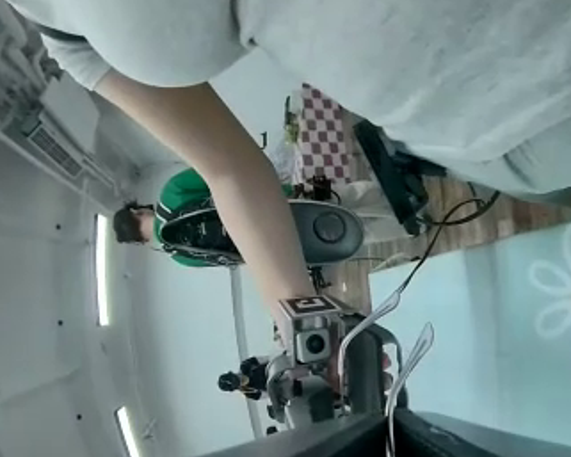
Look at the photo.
Input: Distance from camera to point (x=413, y=281): does it exceed 30 cm?
Output: Yes
Input: I'd like the distance from the camera to point (x=168, y=288). In centimetres, please.
Output: The camera sees point (x=168, y=288) at a depth of 431.2 cm.
Input: Estimate depth: point (x=194, y=317). In centimetres, please.
Output: Measured from the camera, point (x=194, y=317) is 419.8 cm away.
Input: Identify the one closer to the camera: point (x=474, y=363) or point (x=534, y=422).
Output: Between point (x=534, y=422) and point (x=474, y=363), the nearer to the camera turns out to be point (x=534, y=422).
Input: Which of point (x=559, y=276) and point (x=411, y=98) is at the greater distance from the camera?
Output: Between point (x=411, y=98) and point (x=559, y=276), the one that lies farther from the camera is point (x=559, y=276).
